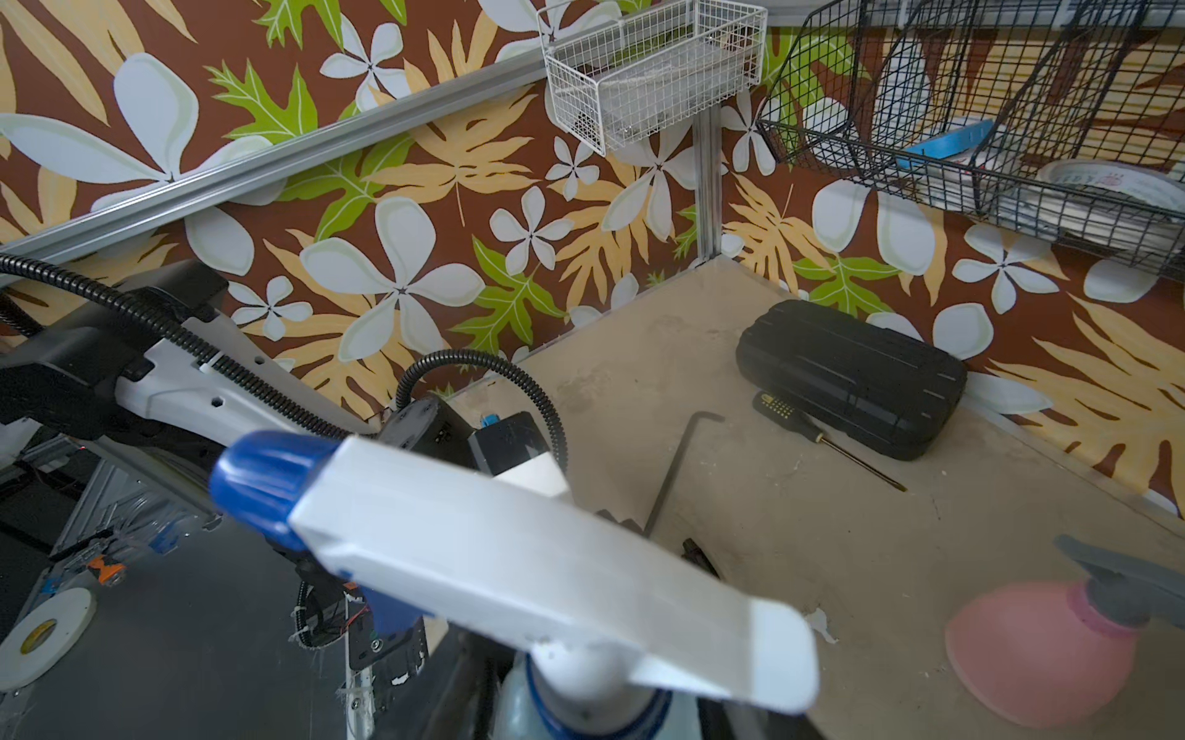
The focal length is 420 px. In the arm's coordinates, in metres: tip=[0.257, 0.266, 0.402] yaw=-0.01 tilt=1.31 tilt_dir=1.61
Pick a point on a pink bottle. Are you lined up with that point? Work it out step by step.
Pink bottle: at (1039, 653)
Spot straight below the gripper: (592, 606)
Gap right in the picture ≈ 0.260 m
Gap up in the picture ≈ 0.059 m (measured parallel to the ground, though from here the point appears below the landing spot)
Picture right, in the arm's axes = (cos(yaw), sin(yaw)) = (cos(-0.01), sin(-0.01)) = (1.000, -0.010)
Picture up, in the arm's axes = (-sin(yaw), cos(yaw)) = (0.010, 1.000)
Move = gap right * picture right + gap up * picture up = 0.260 * (1.000, -0.010) + 0.059 * (0.010, 1.000) = (0.261, 0.056) m
Target = tip + move = (0.257, 0.266) + (0.261, 0.056) = (0.518, 0.322) m
Length of the move = sqrt(0.261^2 + 0.056^2) = 0.267 m
Lined up (within 0.02 m)? 0.267 >= 0.02, so no
